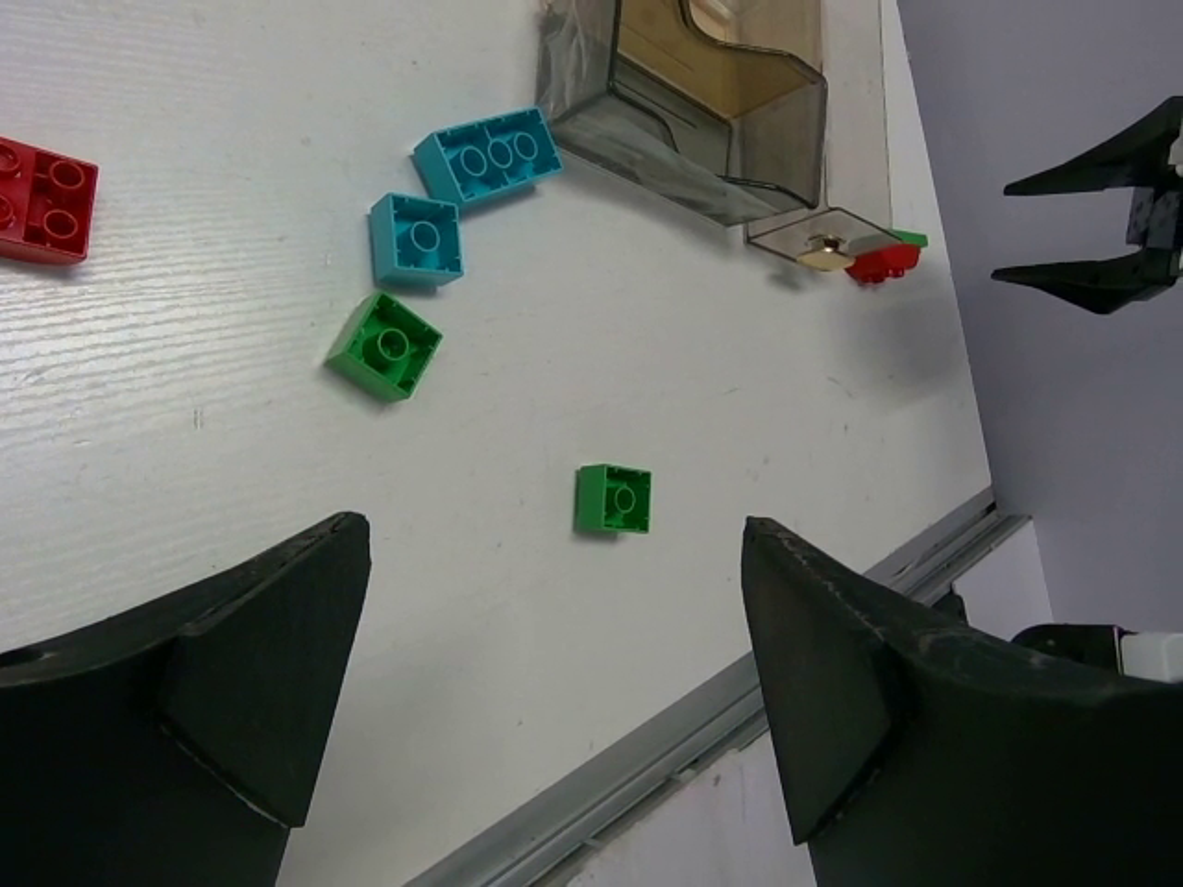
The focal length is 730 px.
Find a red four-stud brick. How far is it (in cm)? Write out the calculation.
Pixel: (37, 198)
Edge pixels: (35, 263), (50, 152)
Apparent span = sqrt((50 - 35)^2 + (263 - 152)^2) = 112 px
True span ≈ 3.5 cm
Distance from the camera = focal length * true span / apparent span = 730 * 3.5 / 112 = 22.8 cm
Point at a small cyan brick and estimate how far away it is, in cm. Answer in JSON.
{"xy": [416, 237], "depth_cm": 30.8}
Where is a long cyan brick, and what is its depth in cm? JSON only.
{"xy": [488, 156], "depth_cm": 32.3}
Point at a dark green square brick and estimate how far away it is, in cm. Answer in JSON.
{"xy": [385, 344], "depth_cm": 29.7}
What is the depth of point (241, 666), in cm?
9.5
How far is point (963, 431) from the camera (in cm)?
65.6
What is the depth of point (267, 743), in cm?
10.3
